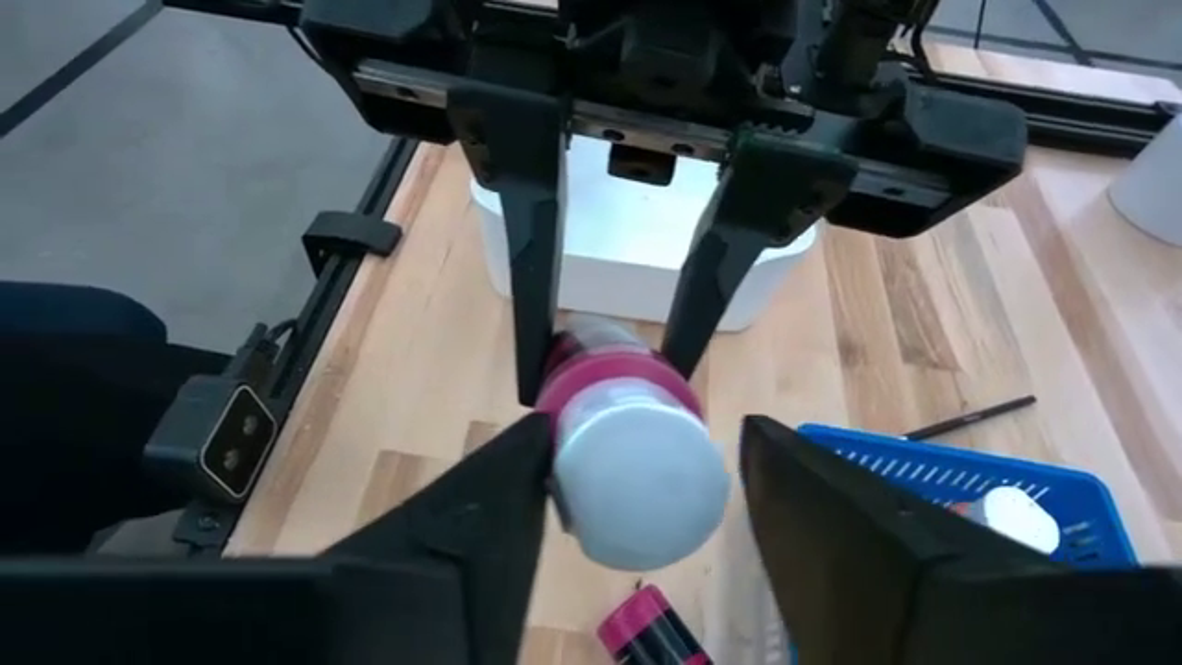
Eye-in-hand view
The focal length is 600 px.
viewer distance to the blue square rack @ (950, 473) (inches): 11.7
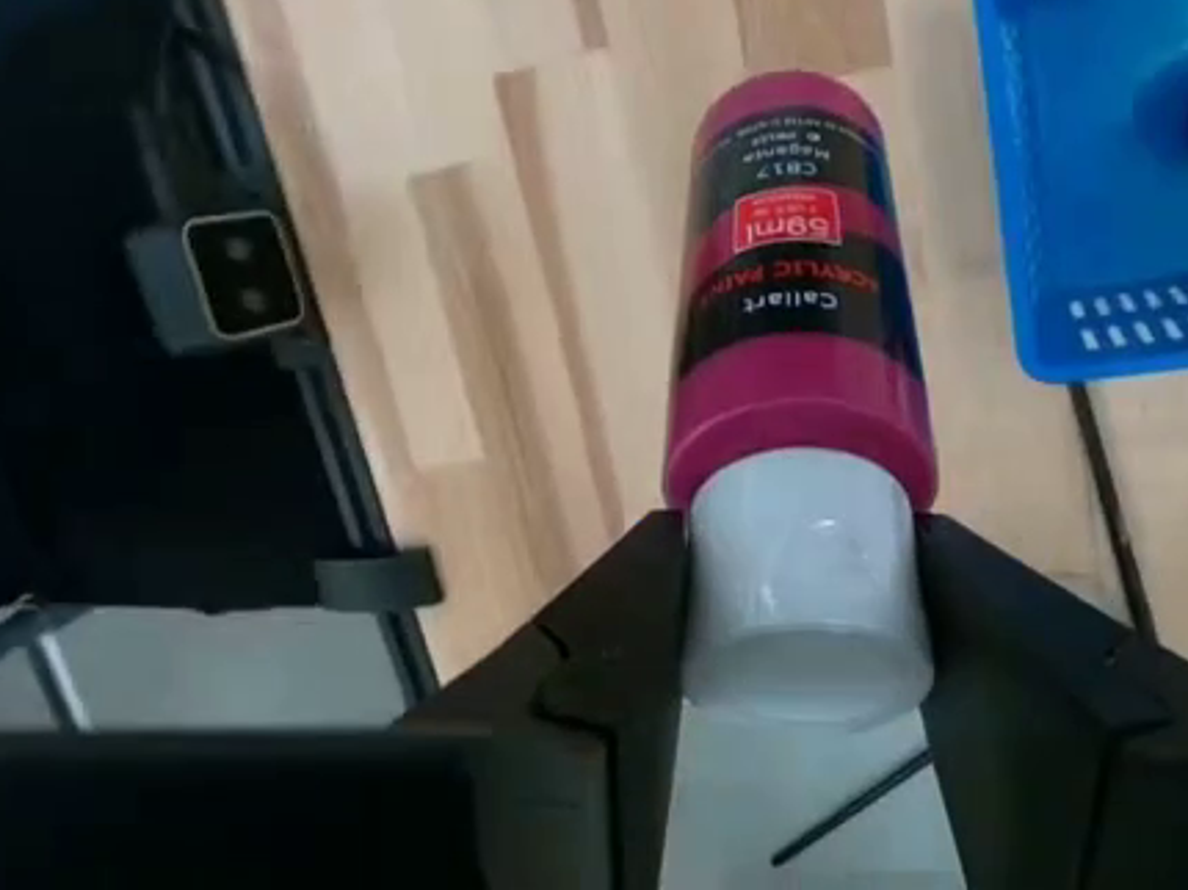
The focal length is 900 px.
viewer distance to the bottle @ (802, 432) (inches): 4.0
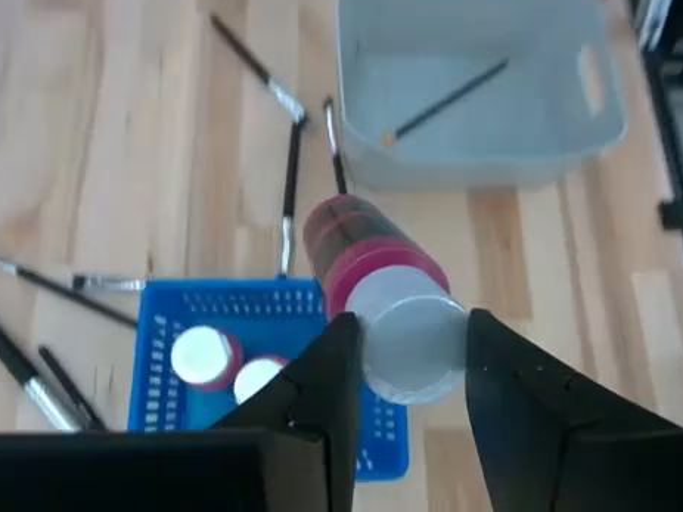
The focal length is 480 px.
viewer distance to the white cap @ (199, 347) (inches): 9.0
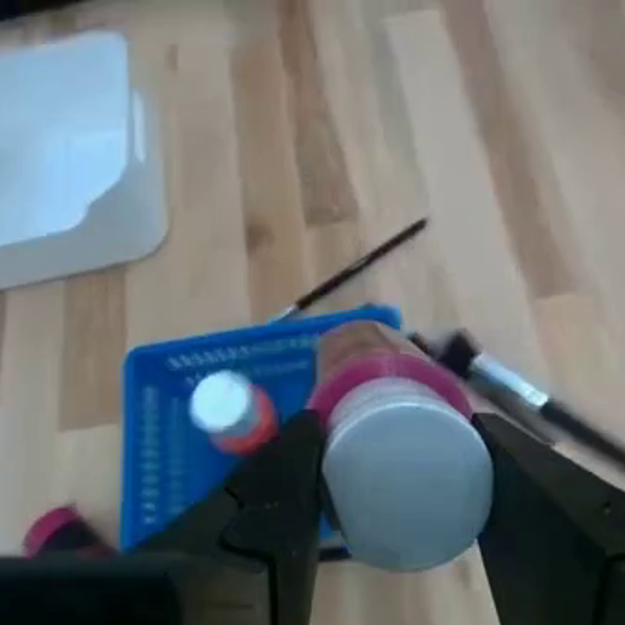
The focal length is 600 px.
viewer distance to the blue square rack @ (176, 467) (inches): 13.7
